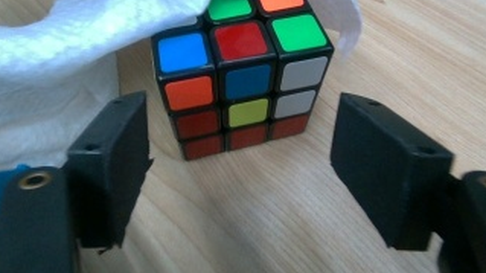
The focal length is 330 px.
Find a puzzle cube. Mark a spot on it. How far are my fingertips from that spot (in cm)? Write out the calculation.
Where the fingertips would meet: pixel (234, 121), depth ≈ 11.2 cm
Puzzle cube: pixel (256, 49), depth ≈ 10.1 cm
Ahead = object depth − fingertip depth = 10.1 − 11.2 = -1.1 cm
Right of the fingertips ≈ 0.6 cm
Down from the fingertips ≈ -2.3 cm
Total distance = √(ahead² + right² + down²) = √((-1.1)² + 0.6² + (-2.3)²) = 2.6 cm
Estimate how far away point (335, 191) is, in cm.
13.3
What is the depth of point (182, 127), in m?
0.11
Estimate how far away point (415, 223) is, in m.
0.07
